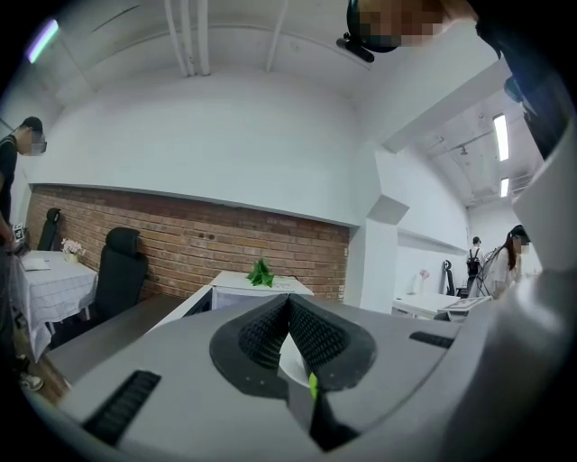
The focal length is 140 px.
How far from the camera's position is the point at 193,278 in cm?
74.1

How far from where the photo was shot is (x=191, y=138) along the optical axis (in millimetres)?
719

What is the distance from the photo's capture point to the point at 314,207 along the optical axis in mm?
893

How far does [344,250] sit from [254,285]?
2.665ft

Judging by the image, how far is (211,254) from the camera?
0.797 metres

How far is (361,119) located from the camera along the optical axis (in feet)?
3.852

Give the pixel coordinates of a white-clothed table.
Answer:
(53, 280)

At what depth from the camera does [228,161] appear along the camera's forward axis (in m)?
0.773

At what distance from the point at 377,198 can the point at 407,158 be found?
1424mm

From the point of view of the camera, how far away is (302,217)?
0.915m

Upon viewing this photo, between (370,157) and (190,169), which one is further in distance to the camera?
(370,157)

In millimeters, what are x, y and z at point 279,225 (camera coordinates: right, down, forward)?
(-58, -31, 947)

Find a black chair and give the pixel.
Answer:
(122,265)

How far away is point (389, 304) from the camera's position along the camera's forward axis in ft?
2.979

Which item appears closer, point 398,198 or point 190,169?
point 190,169

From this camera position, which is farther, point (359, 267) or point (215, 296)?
point (359, 267)

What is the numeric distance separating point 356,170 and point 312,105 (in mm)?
811

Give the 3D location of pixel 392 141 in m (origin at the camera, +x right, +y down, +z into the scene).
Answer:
(0.903, -0.765, 0.881)

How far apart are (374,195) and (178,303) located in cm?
148.2
